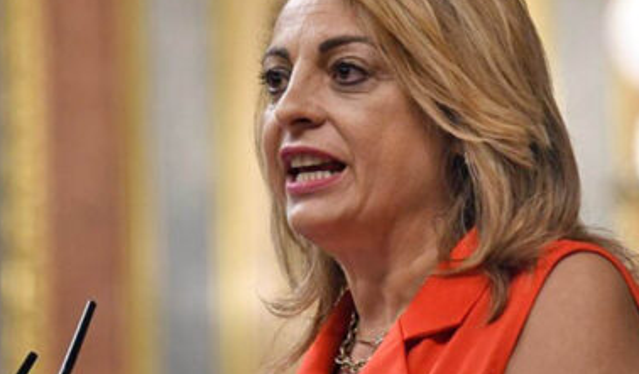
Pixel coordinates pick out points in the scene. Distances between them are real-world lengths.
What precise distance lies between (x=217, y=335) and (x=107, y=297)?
1.34 feet

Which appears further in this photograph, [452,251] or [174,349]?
[174,349]

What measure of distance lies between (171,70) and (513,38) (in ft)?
36.9

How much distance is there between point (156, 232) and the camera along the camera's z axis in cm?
1553

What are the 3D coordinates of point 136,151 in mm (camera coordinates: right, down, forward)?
(-646, -125, 15588)

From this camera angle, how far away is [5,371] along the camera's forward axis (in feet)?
50.1

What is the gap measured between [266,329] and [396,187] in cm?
1087

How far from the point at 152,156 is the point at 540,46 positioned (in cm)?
1105

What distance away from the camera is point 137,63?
51.4 ft

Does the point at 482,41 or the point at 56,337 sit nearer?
the point at 482,41

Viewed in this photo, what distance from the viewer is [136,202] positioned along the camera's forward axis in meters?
15.6

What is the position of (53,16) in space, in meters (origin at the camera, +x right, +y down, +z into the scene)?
(-0.94, -0.60, 15.58)

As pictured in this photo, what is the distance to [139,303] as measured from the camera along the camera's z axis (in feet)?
50.7

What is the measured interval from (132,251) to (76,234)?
0.21 m

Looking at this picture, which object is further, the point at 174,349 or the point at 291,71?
the point at 174,349

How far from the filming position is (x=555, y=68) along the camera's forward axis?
15676mm

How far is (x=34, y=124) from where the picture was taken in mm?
15522

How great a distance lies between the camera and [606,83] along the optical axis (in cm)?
1582

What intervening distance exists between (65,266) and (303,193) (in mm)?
10745

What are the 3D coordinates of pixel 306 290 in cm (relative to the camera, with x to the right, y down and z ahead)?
(-1, 12, 519)

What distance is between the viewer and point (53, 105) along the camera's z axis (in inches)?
610
